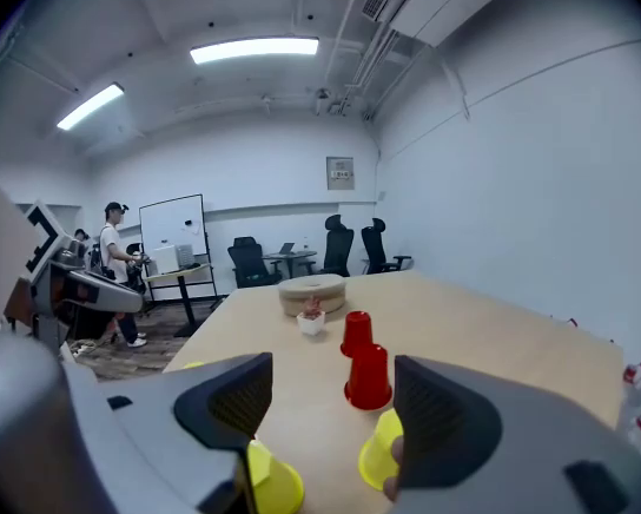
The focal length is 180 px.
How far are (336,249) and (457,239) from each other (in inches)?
51.52

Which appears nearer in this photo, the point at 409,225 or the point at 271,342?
the point at 271,342

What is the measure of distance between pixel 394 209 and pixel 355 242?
837 millimetres

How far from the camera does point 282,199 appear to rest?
268.1cm

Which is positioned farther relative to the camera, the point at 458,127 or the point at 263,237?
the point at 263,237

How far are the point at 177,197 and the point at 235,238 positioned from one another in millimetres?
1260

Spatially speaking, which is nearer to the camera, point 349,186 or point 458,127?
point 458,127

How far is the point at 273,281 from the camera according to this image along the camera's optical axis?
7.356ft

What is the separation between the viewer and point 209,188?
2.485m

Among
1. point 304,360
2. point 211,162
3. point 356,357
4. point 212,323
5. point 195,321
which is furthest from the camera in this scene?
point 211,162

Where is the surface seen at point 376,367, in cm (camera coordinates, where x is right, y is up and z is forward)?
(7.0, -13.9, 19.3)

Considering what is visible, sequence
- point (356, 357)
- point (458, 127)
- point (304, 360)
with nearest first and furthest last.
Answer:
point (356, 357)
point (304, 360)
point (458, 127)

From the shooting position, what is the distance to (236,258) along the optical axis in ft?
8.029

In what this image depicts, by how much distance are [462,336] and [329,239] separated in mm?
1975

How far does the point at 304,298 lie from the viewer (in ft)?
1.587

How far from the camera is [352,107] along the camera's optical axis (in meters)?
2.456

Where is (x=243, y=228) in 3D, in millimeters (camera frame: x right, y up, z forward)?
(-1217, 464, 2696)

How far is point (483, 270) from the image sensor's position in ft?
3.770

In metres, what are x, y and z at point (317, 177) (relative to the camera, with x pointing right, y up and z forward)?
(-0.055, 1.264, 2.712)

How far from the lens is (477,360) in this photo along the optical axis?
0.229 meters

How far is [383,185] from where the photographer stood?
2.726m

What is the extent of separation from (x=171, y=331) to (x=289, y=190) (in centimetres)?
252.8

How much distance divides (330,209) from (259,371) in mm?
2906
